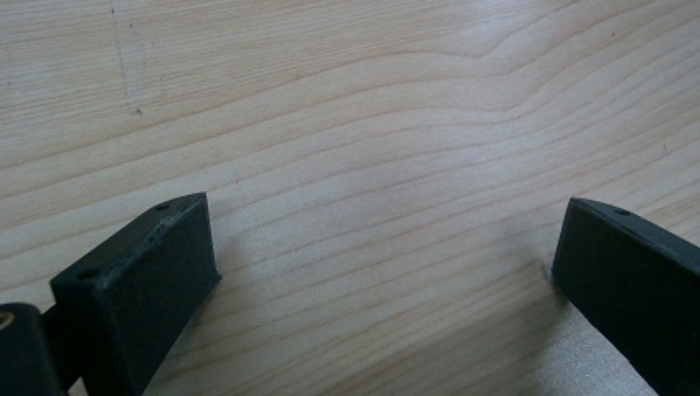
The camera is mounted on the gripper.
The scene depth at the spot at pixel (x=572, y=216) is 3.2 inches.
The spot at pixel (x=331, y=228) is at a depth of 4.1 inches.
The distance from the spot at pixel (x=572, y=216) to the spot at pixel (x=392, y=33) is 3.7 inches.
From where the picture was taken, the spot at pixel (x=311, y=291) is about 3.8 inches away.
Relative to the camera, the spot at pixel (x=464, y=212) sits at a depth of 4.2 inches.
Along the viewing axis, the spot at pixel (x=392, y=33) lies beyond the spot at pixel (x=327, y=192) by 1.1 inches.
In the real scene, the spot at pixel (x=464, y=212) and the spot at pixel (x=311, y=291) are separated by 2.0 inches, point to point.
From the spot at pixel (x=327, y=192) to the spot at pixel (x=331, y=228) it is 0.5 inches.
